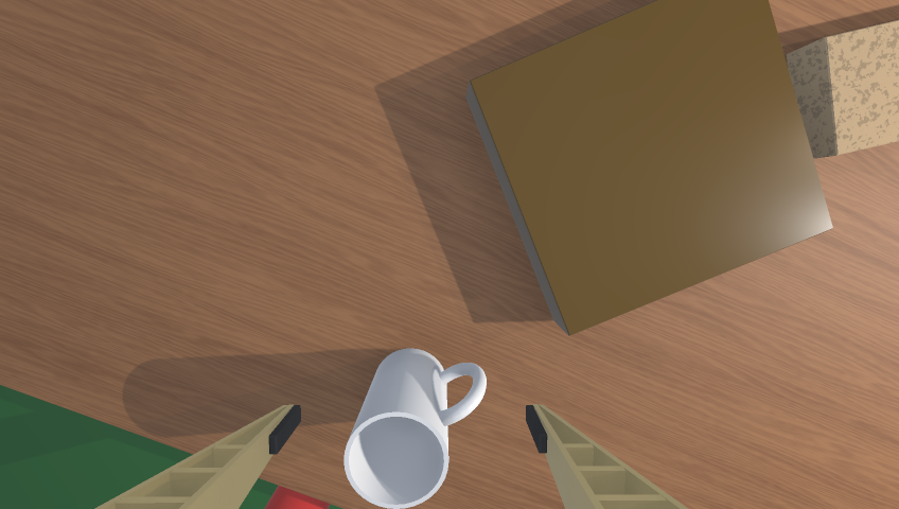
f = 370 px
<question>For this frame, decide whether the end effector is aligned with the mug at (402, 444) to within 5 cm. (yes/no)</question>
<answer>no</answer>
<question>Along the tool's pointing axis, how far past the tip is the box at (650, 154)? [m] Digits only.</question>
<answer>0.161</answer>
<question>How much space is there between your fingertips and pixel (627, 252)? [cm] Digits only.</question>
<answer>22.5</answer>
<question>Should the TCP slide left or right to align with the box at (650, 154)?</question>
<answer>right</answer>
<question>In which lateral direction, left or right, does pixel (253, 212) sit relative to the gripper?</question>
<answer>left</answer>
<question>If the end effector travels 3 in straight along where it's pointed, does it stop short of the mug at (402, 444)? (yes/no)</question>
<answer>yes</answer>
